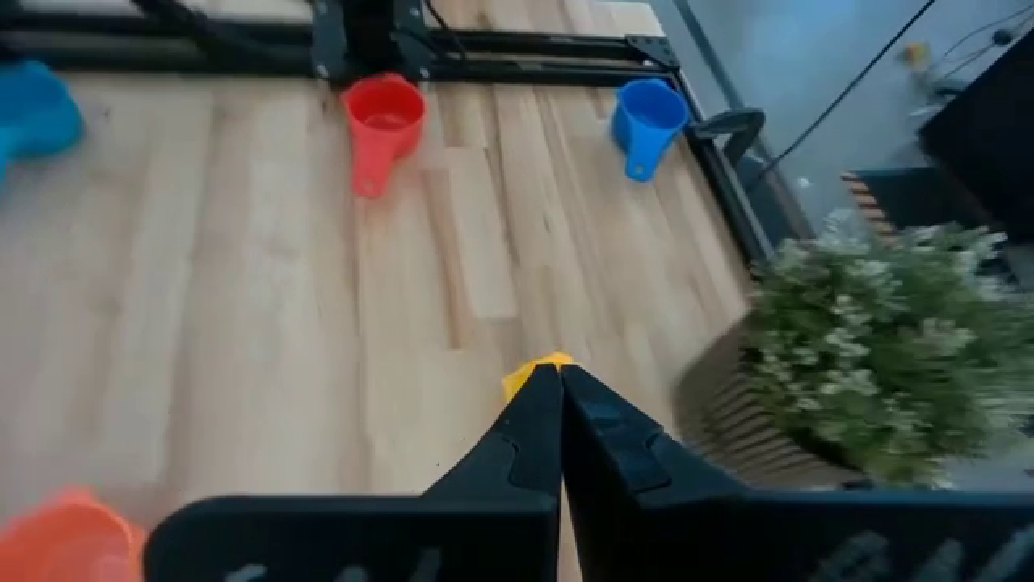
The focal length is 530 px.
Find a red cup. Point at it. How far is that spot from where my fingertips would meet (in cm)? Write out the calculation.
Where the fingertips would meet: pixel (564, 383), depth ≈ 10.9 cm
Red cup: pixel (385, 110), depth ≈ 54.0 cm
Forward = object depth − fingertip depth = 54.0 − 10.9 = 43.1 cm
Right of the fingertips ≈ -14.3 cm
Down from the fingertips ≈ -20.8 cm
Total distance = √(forward² + right² + down²) = √(43.1² + (-14.3)² + (-20.8)²) = 49.9 cm
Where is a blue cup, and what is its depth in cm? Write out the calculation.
Position in the image: (651, 112)
Opposite edges: (616, 109), (670, 145)
Apparent size = √((670 − 616)² + (145 − 109)²) = 65 px
Physical size ≈ 7.2 cm
Depth = focal length × physical size ÷ apparent size = 530 × 7.2 ÷ 65 = 58.7 cm
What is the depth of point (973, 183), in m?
2.067
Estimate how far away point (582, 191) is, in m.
0.561
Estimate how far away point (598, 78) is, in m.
0.648
